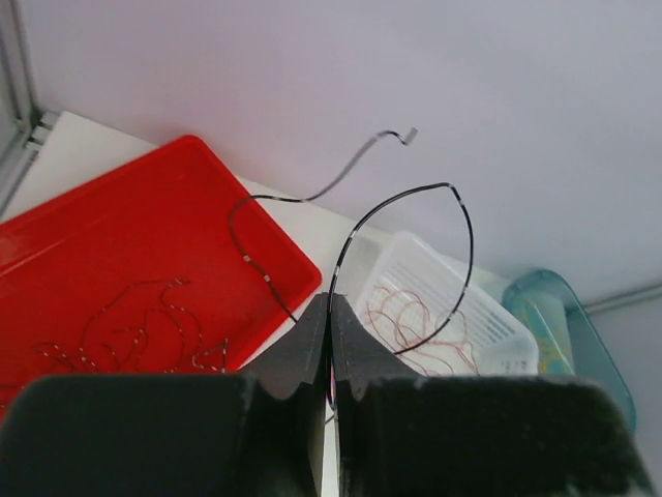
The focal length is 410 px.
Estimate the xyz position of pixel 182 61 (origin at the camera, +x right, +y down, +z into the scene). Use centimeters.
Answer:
(-18.8, -24.0, 50.1)

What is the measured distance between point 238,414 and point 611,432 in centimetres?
2.9

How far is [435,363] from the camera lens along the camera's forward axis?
0.720 m

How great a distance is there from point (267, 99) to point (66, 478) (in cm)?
56.2

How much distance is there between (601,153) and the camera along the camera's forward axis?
22.18 inches

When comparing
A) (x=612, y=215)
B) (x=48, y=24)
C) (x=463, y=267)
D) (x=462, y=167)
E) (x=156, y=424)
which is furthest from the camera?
(x=463, y=267)

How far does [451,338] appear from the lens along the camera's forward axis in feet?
2.495

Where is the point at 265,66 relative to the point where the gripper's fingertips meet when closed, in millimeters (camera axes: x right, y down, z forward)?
(-83, -248, 346)

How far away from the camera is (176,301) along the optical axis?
55.5 centimetres

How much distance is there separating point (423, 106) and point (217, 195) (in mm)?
324

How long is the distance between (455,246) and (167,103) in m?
0.581

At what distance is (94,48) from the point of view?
0.496m

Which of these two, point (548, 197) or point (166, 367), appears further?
point (548, 197)

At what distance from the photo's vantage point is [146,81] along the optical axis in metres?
0.533

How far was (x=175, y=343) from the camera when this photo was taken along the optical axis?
21.02 inches

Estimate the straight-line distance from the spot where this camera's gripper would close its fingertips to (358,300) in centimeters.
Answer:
44.9

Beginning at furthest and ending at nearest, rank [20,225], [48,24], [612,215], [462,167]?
1. [612,215]
2. [462,167]
3. [48,24]
4. [20,225]

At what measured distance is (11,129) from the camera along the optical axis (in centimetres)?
56.6

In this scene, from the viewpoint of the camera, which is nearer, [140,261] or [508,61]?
[508,61]

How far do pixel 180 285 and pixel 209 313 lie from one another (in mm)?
56

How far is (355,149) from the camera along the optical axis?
23.85 inches

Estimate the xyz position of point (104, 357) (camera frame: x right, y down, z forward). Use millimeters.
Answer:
(-279, 125, 491)

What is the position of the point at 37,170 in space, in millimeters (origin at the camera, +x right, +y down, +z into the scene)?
(-403, -115, 546)

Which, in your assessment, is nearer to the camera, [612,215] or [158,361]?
[158,361]

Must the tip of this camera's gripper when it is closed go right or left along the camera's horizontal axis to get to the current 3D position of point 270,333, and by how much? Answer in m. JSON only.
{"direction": "left", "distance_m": 0.086}

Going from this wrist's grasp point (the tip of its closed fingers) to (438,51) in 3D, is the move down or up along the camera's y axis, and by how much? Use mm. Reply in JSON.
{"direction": "up", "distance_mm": 246}

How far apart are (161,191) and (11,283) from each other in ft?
0.724
